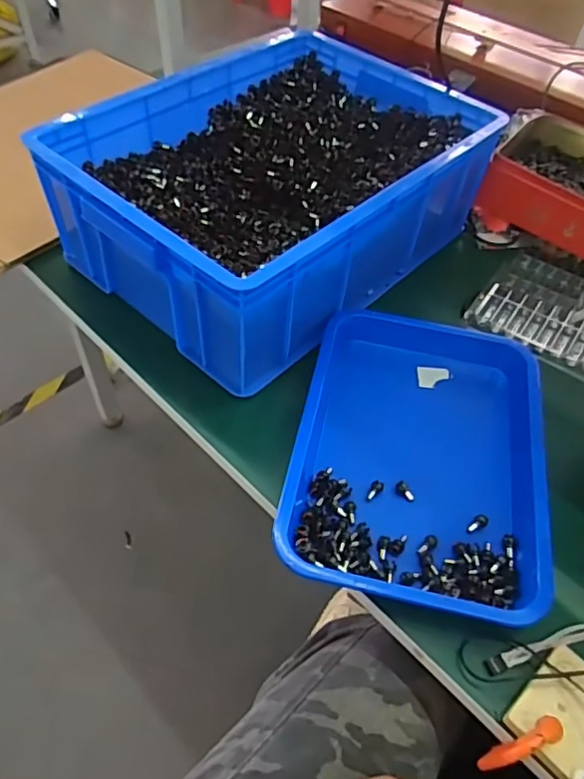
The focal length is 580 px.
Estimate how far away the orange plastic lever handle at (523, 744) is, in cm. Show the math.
Endpoints: (481, 771), (560, 722)
Actual span ≈ 6.8 cm
Span in the image = sqrt((560 - 481)^2 + (771 - 722)^2) = 93 px
Distance = focal length * actual span / span in the image = 580 * 6.8 / 93 = 42.4 cm
